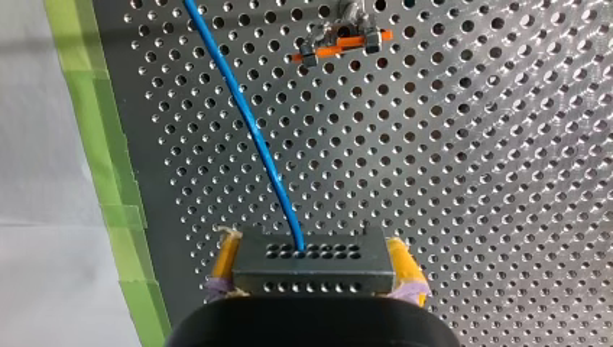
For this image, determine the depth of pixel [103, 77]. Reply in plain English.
From where the picture was taken, pixel [103, 77] is about 35.9 centimeters away.
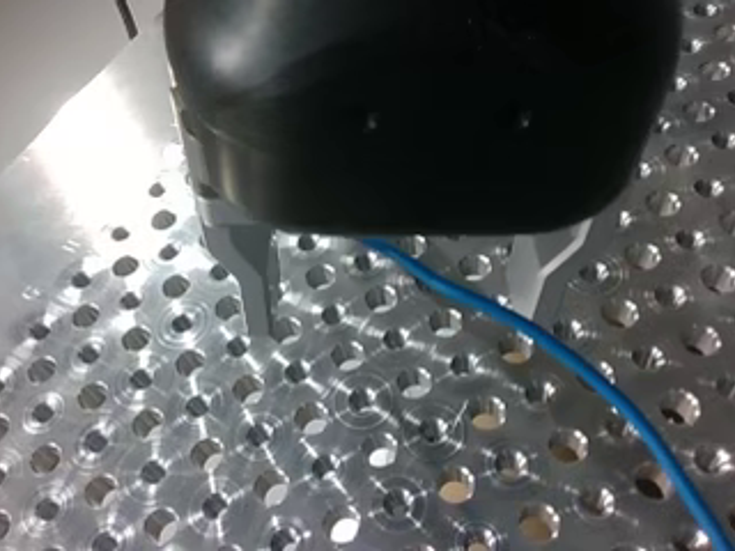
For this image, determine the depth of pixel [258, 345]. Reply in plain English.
From where the picture was taken, pixel [258, 345] is about 19.7 centimeters away.
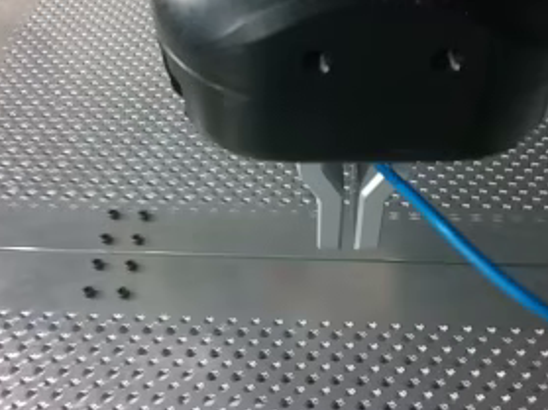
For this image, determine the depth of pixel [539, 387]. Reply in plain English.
From where the picture was taken, pixel [539, 387] is about 46.2 centimeters away.
